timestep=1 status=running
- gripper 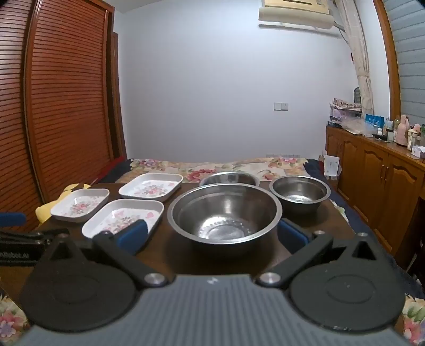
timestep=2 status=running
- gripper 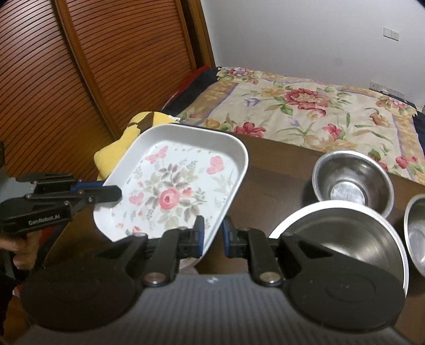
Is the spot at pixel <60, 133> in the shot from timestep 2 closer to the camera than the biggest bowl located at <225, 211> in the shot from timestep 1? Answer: Nope.
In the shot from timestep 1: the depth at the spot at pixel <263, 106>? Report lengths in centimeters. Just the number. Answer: 208.7
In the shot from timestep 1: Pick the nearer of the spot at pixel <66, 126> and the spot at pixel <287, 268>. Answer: spot at pixel <287, 268>
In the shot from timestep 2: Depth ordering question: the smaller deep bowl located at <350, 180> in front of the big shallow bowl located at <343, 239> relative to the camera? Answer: Nope.
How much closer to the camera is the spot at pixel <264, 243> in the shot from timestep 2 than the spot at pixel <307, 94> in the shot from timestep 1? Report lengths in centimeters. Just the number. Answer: 187.6
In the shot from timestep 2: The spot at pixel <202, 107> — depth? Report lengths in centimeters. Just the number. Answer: 100.4
